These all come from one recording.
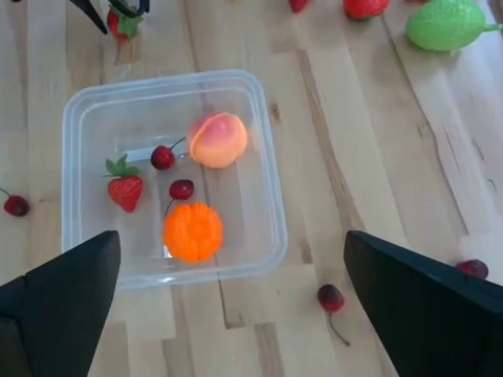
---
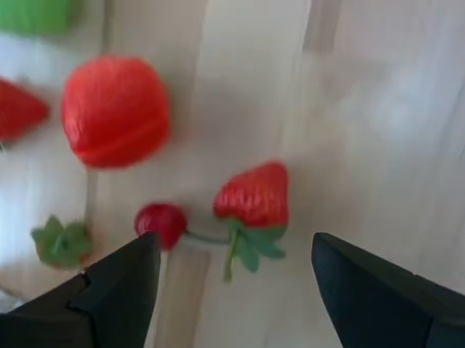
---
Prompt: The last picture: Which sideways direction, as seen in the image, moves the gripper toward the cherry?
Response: left

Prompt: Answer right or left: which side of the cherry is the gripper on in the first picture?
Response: left

